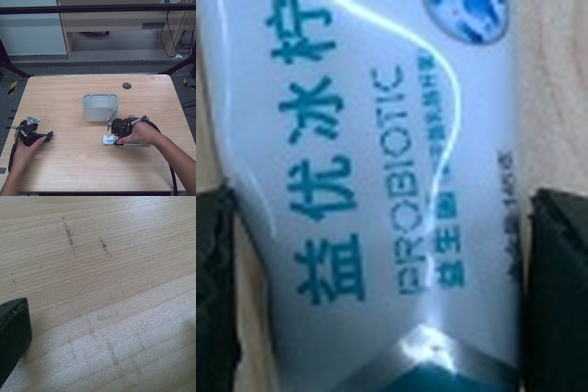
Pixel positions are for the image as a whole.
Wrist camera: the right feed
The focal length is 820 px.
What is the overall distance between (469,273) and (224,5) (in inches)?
1.60

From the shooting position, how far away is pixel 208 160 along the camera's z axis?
0.113m

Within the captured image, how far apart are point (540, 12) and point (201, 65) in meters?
0.048

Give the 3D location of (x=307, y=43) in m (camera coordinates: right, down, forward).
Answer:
(-0.010, -0.017, 0.092)

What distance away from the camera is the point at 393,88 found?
0.100 m

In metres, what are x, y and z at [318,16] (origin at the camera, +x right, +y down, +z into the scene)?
(-0.009, -0.021, 0.097)

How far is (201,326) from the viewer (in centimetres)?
7.2

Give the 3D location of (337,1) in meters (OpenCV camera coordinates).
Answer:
(-0.007, -0.024, 0.099)

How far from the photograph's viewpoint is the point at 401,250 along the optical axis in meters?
0.098

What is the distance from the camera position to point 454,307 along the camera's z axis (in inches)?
3.33

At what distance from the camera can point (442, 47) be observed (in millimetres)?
101

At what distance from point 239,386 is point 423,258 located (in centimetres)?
2.8

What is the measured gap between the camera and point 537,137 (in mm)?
118

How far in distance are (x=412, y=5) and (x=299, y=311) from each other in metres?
0.040

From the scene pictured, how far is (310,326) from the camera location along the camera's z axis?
0.090 metres

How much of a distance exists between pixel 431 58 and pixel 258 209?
30 millimetres

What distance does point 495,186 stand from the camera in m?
0.088
